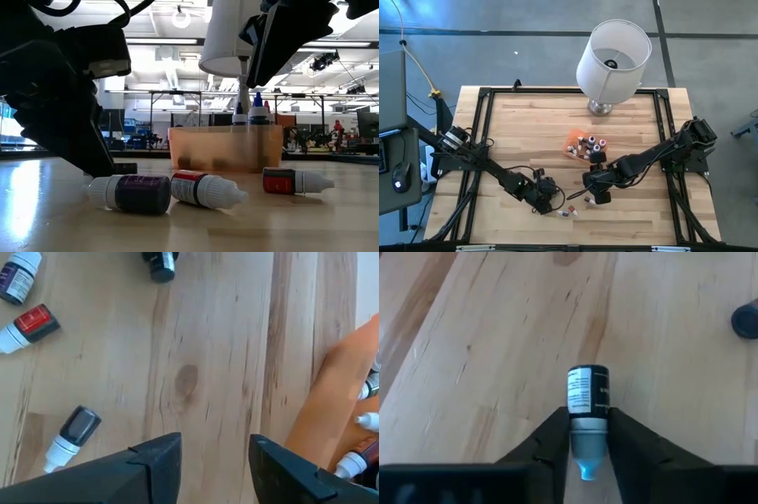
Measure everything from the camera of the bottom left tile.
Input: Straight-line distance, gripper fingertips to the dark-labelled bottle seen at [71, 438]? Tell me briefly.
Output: Right now, the dark-labelled bottle seen at [71, 438] is 11.7 cm from the gripper tips.
